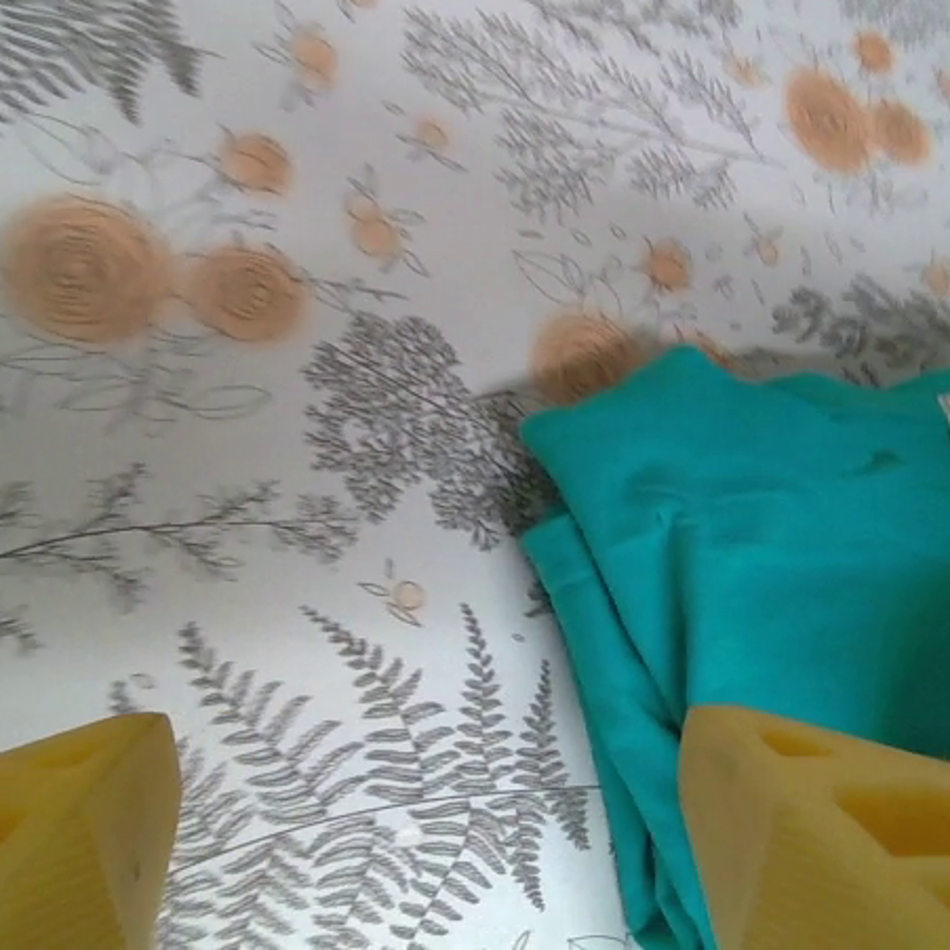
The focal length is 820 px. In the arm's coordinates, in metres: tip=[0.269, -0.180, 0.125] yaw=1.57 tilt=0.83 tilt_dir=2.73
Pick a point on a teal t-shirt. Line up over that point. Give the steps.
Teal t-shirt: at (788, 544)
Where the gripper would land: (241, 721)
Offset right in the image ~ 0.130 m
Offset up in the image ~ 0.041 m
Image right, in the arm's axes = (cos(yaw), sin(yaw)) = (cos(1.57), sin(1.57)) = (0.001, 1.000)
Image up, in the arm's axes = (-sin(yaw), cos(yaw)) = (-1.000, 0.001)
Move = offset right * image right + offset up * image up = 0.130 * (0.001, 1.000) + 0.041 * (-1.000, 0.001) = (-0.041, 0.130) m
Goal = tip + move = (0.269, -0.180) + (-0.041, 0.130) = (0.228, -0.050) m
Distance to move = sqrt((-0.041)**2 + 0.130**2) = 0.136 m
Already lined up (within 0.02 m)? 0.136 >= 0.02, so no
